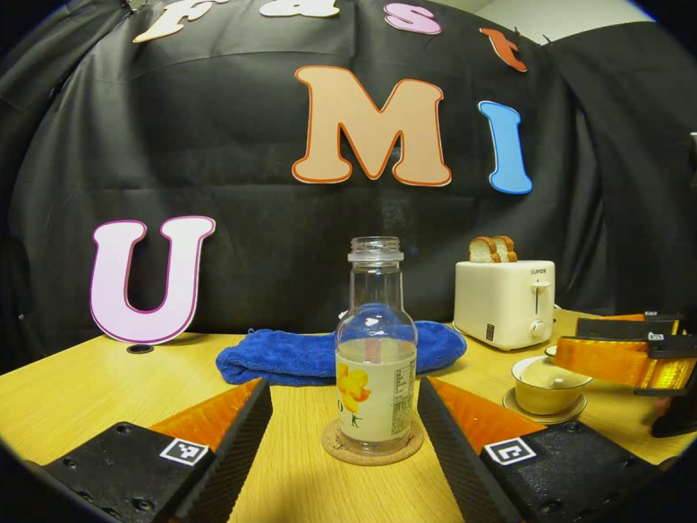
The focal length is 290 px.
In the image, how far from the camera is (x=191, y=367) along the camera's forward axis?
1.138 feet

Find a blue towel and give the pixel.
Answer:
[311,355]

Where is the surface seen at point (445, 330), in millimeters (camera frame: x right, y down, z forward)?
(137, 112, 379)

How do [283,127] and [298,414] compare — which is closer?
[298,414]

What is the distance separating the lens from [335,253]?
55.5 cm

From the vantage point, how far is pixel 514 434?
7.4 cm

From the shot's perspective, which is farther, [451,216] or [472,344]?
[451,216]

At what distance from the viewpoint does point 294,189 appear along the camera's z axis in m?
0.531

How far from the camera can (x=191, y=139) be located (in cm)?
47.7

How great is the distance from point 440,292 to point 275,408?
1.483ft

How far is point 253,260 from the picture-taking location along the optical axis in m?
0.529

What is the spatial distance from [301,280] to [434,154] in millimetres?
419

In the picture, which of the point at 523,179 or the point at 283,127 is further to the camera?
the point at 523,179

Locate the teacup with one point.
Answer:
(546, 382)

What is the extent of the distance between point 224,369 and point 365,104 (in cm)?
61.2

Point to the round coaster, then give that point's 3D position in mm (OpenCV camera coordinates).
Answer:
(372, 454), at (18, 160, 164)

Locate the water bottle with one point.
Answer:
(376, 351)

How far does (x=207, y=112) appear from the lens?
473 millimetres

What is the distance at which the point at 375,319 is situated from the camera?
0.574ft

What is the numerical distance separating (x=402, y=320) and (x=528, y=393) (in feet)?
0.496

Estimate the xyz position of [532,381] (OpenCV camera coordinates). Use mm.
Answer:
(167, 124, 199)
